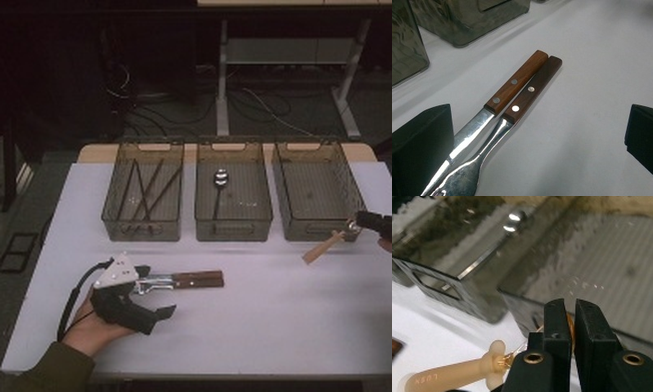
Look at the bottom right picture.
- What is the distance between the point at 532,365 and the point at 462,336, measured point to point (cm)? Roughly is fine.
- ~24 cm
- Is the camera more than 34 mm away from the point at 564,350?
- yes
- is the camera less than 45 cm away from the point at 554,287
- yes
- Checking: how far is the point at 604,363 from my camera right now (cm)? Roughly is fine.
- ~7 cm
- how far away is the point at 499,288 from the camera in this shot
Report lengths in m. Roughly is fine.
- ~0.21 m
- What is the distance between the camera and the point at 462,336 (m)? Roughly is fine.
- ~0.30 m
